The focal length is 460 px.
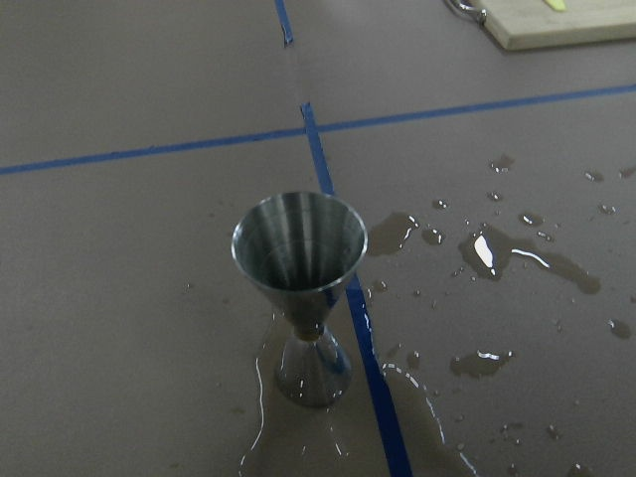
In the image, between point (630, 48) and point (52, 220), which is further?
point (630, 48)

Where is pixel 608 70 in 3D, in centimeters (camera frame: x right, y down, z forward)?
(27.6, -16.3, 43.7)

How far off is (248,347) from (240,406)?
0.034m

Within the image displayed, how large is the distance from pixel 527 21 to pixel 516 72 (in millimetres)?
73

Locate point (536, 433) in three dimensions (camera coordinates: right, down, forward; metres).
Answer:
(0.108, 0.096, 0.230)

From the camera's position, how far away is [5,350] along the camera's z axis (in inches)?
10.74

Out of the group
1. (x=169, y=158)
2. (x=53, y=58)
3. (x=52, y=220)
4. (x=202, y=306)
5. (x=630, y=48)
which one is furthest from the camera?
(x=53, y=58)

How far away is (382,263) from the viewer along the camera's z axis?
11.87 inches

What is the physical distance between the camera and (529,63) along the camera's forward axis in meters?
0.449

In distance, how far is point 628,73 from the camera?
43.1 centimetres

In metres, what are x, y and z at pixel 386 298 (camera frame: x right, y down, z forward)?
(0.042, 0.035, 0.284)

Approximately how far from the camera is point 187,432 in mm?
237

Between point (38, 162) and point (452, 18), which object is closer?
point (38, 162)

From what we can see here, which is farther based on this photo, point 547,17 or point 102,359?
point 547,17

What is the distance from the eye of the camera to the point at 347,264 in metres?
0.176

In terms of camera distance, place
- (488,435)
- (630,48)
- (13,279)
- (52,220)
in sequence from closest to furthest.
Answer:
(488,435), (13,279), (52,220), (630,48)

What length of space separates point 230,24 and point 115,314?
383 mm

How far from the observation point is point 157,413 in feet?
0.802

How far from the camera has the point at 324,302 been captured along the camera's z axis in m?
0.174

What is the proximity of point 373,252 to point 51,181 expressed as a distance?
26.3cm

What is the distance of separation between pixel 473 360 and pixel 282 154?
21.6cm

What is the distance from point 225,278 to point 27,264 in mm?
139

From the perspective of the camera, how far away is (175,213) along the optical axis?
0.339 meters
